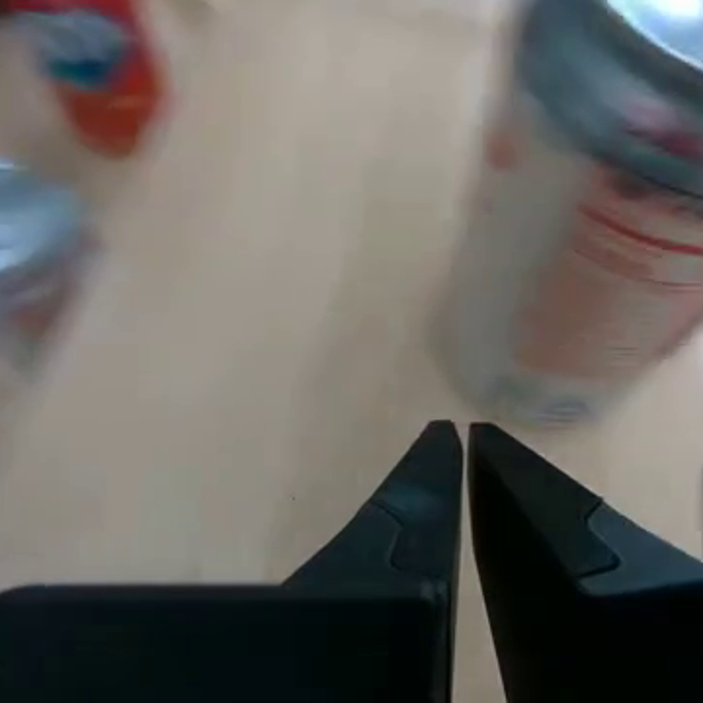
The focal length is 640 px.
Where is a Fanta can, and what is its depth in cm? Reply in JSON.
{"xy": [88, 32], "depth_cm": 31.5}
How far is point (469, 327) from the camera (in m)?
0.168
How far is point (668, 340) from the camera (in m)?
0.134
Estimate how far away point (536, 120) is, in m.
0.105
